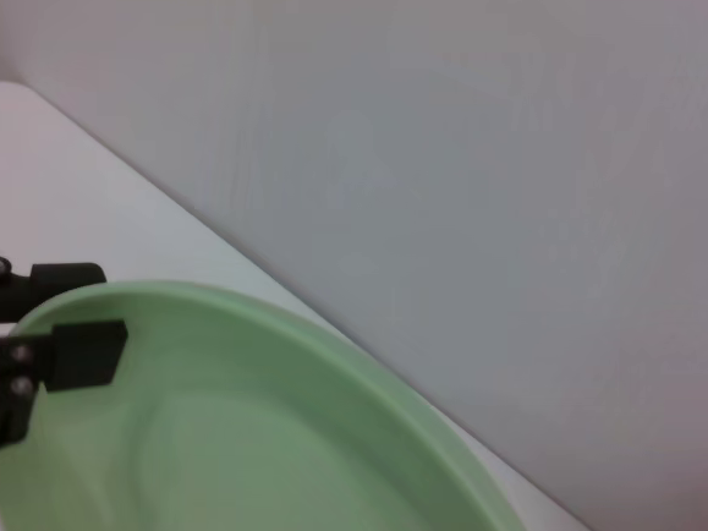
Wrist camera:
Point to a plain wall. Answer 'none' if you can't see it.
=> column 473, row 158
